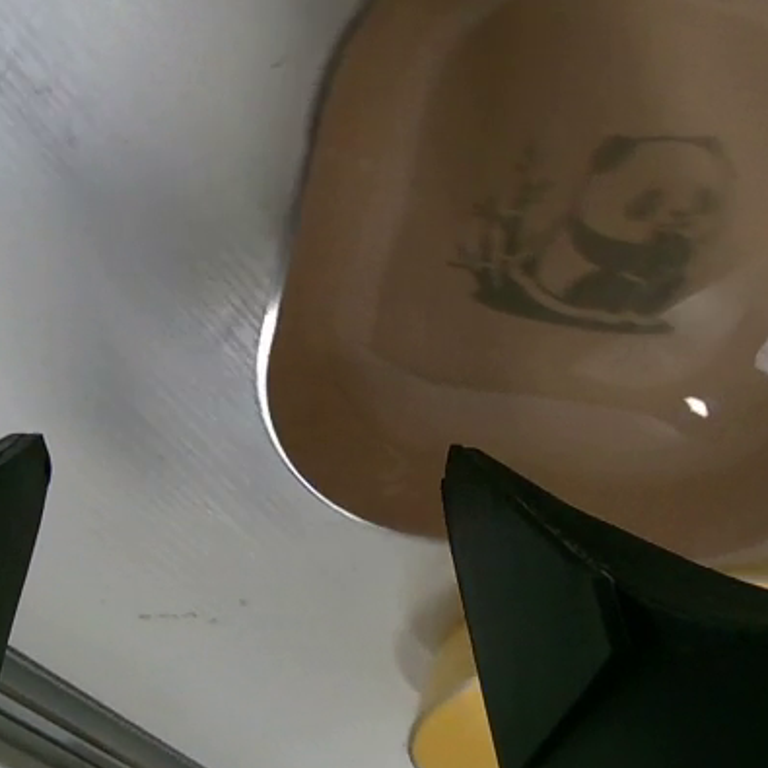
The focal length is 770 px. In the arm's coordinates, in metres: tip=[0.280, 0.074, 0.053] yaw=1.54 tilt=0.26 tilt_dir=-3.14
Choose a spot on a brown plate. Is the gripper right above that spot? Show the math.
Brown plate: at (592, 244)
Where the gripper would land: (248, 326)
Error right in the image ~ 0.077 m
Error up in the image ~ 0.025 m
Image right, in the arm's axes = (cos(yaw), sin(yaw)) = (cos(1.54), sin(1.54)) = (0.031, 1.000)
Image up, in the arm's axes = (-sin(yaw), cos(yaw)) = (-1.000, 0.031)
Move = error right * image right + error up * image up = 0.077 * (0.031, 1.000) + 0.025 * (-1.000, 0.031) = (-0.023, 0.078) m
Goal = tip + move = (0.280, 0.074) + (-0.023, 0.078) = (0.257, 0.152) m
Length of the move = sqrt((-0.023)**2 + 0.078**2) = 0.081 m
Lined up (within 0.02 m)? 0.081 >= 0.02, so no
